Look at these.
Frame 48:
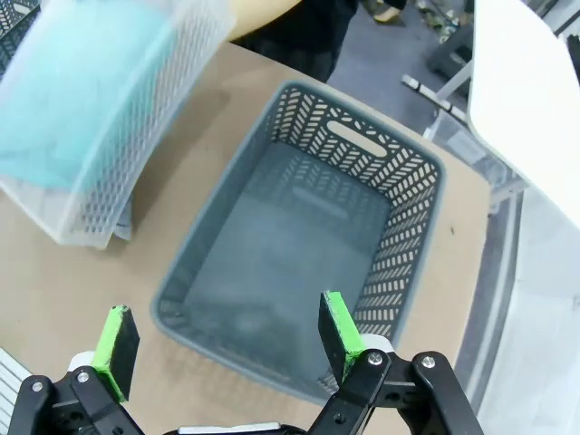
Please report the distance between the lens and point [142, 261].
About 38.3 cm
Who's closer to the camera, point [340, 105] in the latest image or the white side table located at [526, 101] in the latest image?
Point [340, 105] in the latest image
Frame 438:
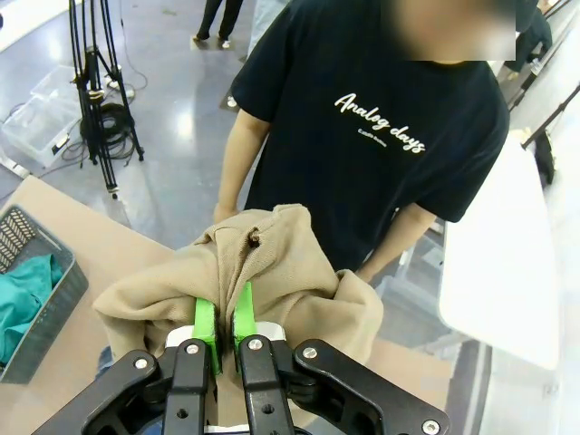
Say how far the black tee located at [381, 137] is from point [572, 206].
About 192.7 cm
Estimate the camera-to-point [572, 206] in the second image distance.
About 150.2 cm
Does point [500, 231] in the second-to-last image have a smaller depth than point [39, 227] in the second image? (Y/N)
N
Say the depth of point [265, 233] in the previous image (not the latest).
About 42.2 cm
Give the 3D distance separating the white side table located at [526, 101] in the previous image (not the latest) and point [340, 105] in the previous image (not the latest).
About 70.9 cm
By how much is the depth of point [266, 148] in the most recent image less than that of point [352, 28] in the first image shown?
120.3 cm
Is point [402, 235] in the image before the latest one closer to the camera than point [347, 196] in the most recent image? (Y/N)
Y
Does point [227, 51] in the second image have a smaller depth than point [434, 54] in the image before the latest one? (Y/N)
N
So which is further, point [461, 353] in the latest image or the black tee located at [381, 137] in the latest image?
Point [461, 353] in the latest image
